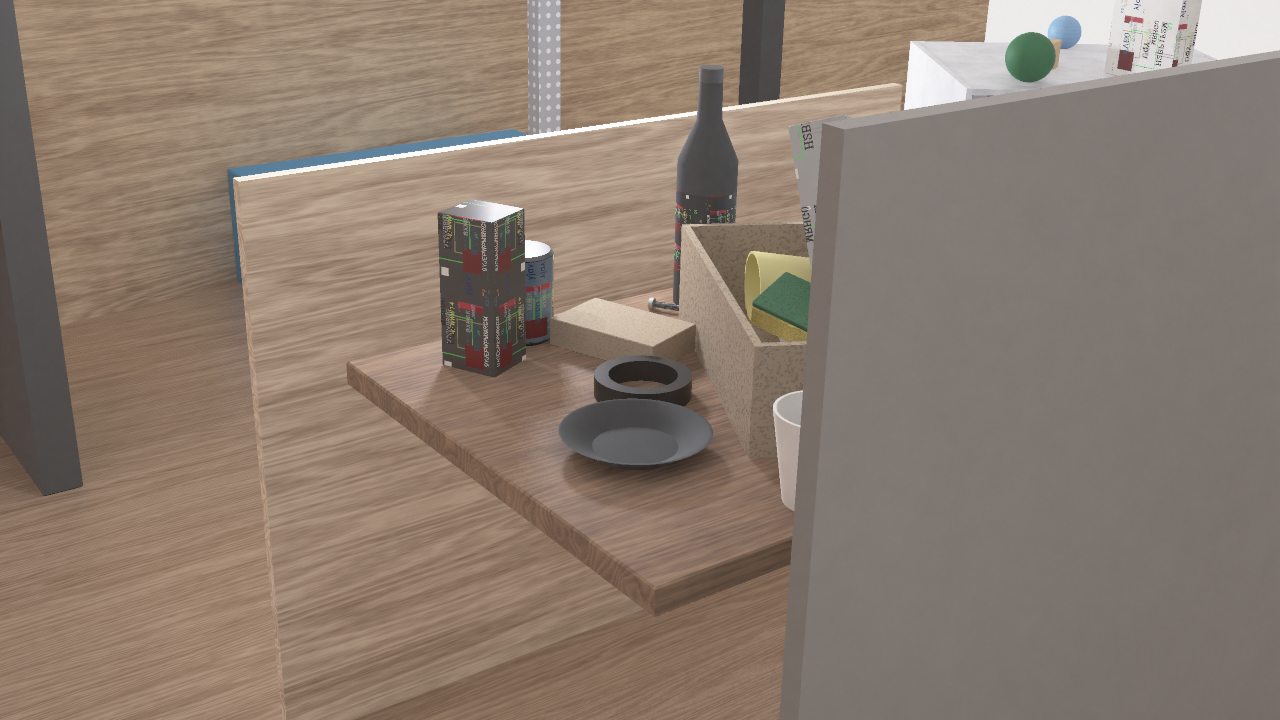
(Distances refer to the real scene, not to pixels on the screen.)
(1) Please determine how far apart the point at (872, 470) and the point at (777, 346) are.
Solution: That's roughly 0.38 metres.
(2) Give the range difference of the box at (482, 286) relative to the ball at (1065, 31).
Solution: -0.28 metres, approximately.
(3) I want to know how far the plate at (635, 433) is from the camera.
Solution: Looks like 1.45 metres.
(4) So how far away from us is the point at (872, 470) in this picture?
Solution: Looks like 1.00 metres.
